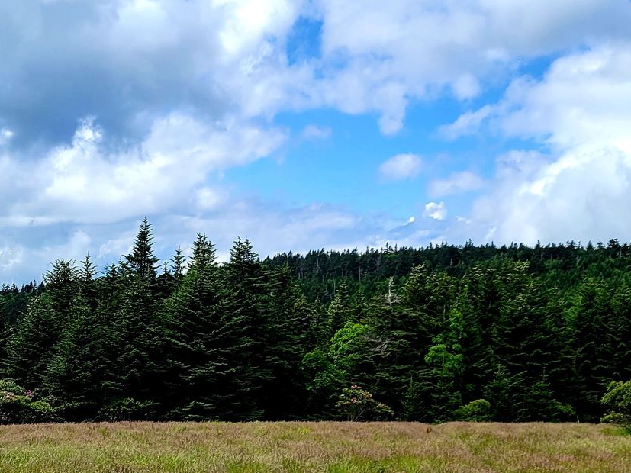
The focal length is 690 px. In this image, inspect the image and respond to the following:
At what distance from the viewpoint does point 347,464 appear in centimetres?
1175

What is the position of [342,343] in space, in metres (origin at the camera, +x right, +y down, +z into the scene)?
(1.72, 7.14, 45.54)

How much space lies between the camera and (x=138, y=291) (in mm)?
42452

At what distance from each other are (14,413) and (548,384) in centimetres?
3646

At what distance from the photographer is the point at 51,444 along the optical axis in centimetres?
1449

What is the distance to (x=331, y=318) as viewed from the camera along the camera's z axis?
2431 inches

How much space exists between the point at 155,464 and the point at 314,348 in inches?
1665

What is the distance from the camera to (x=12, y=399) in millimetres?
30992

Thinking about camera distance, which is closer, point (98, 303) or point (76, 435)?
point (76, 435)

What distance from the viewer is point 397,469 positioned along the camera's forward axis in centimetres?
1168

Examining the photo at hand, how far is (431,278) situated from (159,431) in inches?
1676

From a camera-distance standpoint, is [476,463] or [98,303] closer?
[476,463]

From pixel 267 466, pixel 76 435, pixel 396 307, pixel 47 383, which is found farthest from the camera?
pixel 396 307

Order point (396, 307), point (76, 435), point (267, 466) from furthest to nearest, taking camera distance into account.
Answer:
point (396, 307) > point (76, 435) > point (267, 466)

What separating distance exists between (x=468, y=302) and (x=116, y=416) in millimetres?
27226

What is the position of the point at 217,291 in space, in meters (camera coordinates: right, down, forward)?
(-5.99, 3.34, 41.59)

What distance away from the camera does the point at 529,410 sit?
50.3 meters

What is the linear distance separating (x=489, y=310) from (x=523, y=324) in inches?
116

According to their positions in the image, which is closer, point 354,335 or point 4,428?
point 4,428

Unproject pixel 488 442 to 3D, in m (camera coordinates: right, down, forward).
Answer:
(4.17, 5.00, 16.66)

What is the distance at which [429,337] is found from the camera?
49.1 meters

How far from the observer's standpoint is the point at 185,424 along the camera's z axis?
2201 cm

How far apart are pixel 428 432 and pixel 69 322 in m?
29.4
